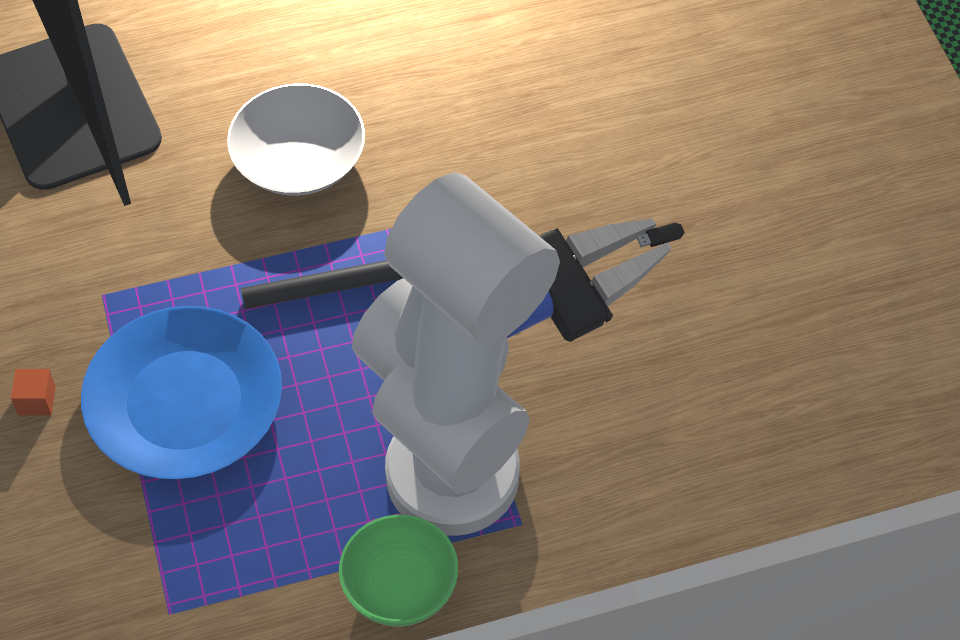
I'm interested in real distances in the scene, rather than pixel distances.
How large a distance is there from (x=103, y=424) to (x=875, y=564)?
860 millimetres

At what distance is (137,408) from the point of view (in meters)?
2.13

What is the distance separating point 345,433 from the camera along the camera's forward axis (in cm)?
212.2

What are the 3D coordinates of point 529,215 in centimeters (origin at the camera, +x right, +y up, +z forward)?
(5.8, 12.3, 227.9)

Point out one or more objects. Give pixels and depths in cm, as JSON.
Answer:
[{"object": "block", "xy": [33, 392], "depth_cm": 210.8}]

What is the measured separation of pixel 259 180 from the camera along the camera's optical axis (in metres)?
2.28

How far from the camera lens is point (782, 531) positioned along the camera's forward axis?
205.8 centimetres

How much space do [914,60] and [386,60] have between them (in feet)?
2.15

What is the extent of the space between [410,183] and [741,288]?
412 millimetres

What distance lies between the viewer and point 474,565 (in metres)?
2.04

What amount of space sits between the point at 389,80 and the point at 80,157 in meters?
0.39

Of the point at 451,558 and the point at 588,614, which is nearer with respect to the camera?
the point at 588,614

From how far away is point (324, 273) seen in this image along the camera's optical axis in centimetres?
220.6

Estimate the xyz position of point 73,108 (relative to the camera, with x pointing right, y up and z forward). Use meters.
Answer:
(-0.495, 0.258, 2.354)

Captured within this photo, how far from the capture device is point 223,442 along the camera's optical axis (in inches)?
82.96

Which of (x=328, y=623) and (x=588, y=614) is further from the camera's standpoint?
(x=328, y=623)

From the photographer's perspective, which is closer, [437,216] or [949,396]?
[437,216]

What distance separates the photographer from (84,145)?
2323mm
